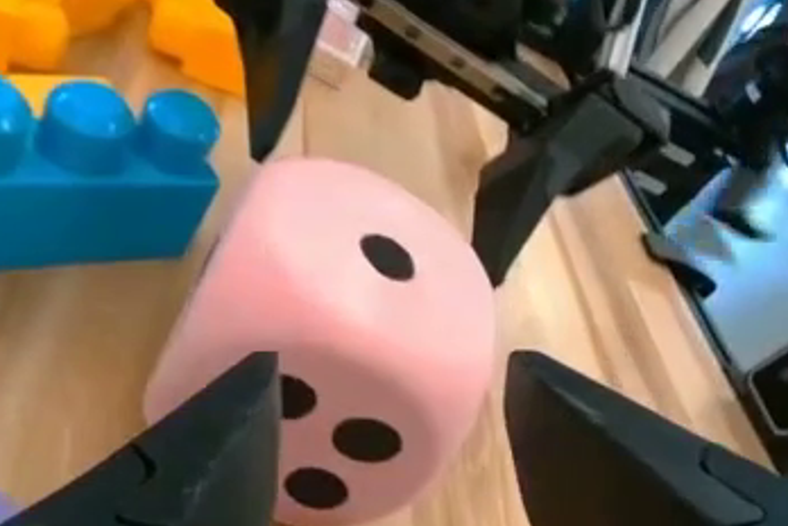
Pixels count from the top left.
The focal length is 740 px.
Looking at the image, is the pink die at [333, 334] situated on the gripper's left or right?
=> Left, I think.
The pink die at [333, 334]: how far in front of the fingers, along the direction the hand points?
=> Something like 55 mm.
